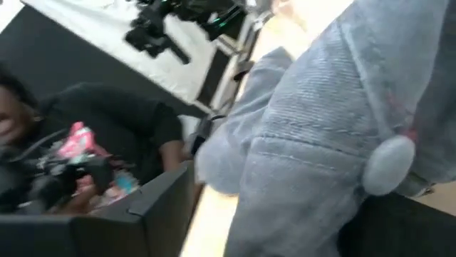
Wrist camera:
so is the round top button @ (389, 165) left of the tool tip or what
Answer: Nope
